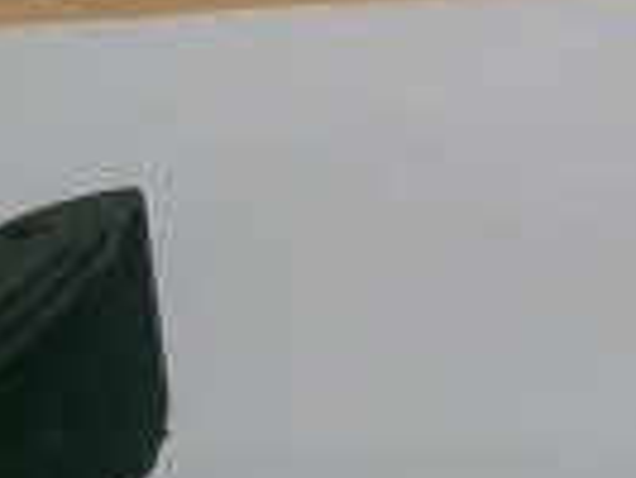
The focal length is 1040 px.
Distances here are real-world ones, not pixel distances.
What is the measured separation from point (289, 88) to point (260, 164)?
5.3 cm

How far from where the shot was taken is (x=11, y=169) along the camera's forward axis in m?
0.341

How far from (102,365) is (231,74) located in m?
0.313

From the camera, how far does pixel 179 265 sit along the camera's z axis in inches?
11.75

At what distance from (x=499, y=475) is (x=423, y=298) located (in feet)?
0.211

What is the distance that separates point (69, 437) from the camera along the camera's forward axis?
3.21 inches

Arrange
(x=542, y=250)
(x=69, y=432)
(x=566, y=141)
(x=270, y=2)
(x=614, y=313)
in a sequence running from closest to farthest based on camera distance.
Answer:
(x=69, y=432)
(x=614, y=313)
(x=542, y=250)
(x=566, y=141)
(x=270, y=2)

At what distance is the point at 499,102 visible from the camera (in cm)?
36.8

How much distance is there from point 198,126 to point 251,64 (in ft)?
0.159

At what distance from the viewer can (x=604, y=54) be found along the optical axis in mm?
398

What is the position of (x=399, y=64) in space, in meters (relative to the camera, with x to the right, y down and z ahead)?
(0.031, -0.067, 0.396)

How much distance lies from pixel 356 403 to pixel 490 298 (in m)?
0.052

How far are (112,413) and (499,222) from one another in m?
0.233

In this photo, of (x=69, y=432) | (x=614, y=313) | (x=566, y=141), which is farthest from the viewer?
(x=566, y=141)

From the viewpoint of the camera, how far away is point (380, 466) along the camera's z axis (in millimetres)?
236

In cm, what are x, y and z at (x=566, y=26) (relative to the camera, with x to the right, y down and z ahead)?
(10.4, -8.9, 42.1)

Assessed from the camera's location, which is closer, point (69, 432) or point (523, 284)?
point (69, 432)

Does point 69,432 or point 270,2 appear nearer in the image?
point 69,432

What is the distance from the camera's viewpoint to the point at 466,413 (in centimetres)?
24.6

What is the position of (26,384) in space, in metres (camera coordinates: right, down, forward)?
(-0.019, 0.010, 0.076)

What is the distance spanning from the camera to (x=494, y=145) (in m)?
0.345

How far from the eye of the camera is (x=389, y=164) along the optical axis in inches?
13.23
